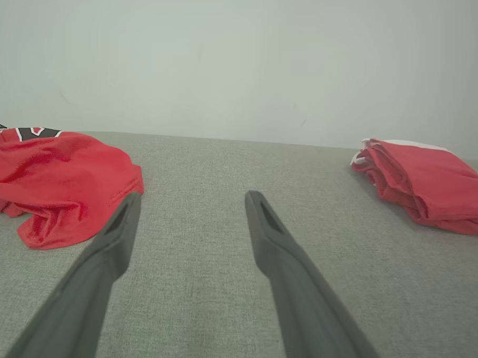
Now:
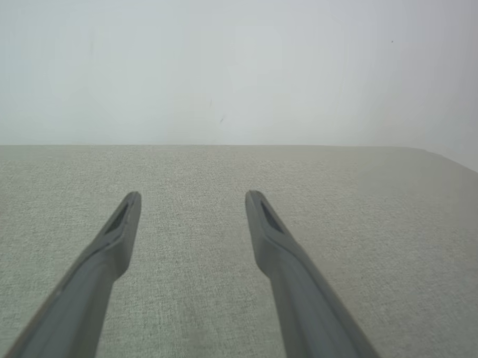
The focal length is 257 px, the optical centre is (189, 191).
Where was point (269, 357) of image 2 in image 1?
[360, 290]
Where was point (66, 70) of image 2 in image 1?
[176, 76]
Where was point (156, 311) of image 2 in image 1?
hidden
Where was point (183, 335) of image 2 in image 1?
hidden
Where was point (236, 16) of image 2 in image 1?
[330, 30]
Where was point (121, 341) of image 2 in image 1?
[251, 261]
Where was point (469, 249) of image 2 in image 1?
out of view
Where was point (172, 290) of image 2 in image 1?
hidden
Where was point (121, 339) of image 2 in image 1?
[251, 260]
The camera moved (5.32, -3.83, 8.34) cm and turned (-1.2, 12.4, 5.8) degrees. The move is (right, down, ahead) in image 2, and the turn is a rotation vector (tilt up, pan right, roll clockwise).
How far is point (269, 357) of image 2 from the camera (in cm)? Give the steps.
Match in image 1: (360, 290)
Lens distortion: small
With the camera's turn undone = (360, 290) rotated by (1.2, -12.4, -5.8) degrees = (296, 260)
Shift in y = 260 - 357 = -97 px
Pixels from centre = 260 - 191 = 69 px
Depth = (focal length * move down - pixels from centre * move ahead) / shift = (257 * (-3.83) - 69 * 8.34) / (-97) = (-984.31 - 575.46) / (-97) = -1559.77 / (-97) = 16.1 cm
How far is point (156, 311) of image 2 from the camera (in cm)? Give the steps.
Match in image 1: hidden, so can't triangulate
Estimated depth: about 17.4 cm
